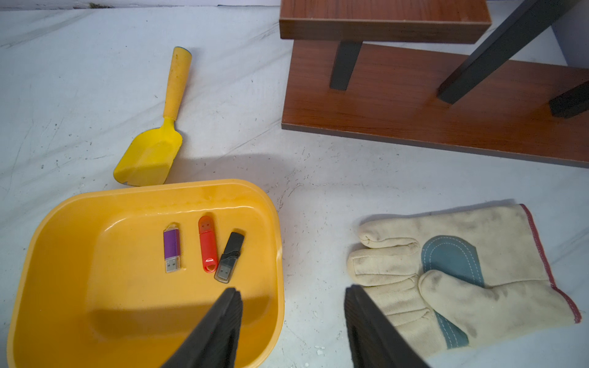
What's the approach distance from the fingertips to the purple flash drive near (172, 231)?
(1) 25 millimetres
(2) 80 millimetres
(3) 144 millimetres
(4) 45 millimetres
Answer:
(3) 144 millimetres
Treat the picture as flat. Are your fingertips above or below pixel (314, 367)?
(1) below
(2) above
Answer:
(2) above
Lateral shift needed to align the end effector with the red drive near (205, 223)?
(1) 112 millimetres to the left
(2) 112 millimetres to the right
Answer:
(1) 112 millimetres to the left
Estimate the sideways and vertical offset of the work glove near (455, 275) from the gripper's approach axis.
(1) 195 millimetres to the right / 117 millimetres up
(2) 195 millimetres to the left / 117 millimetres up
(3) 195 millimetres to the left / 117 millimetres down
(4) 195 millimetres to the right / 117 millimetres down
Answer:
(4) 195 millimetres to the right / 117 millimetres down
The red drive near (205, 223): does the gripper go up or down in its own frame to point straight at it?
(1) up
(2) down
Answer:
(2) down
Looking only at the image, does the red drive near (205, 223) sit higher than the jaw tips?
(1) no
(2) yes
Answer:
(2) yes
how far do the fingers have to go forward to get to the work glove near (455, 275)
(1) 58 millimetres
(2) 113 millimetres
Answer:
(2) 113 millimetres
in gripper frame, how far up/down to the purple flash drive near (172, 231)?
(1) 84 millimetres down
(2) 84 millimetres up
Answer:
(1) 84 millimetres down
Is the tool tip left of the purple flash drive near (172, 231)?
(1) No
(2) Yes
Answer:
(1) No
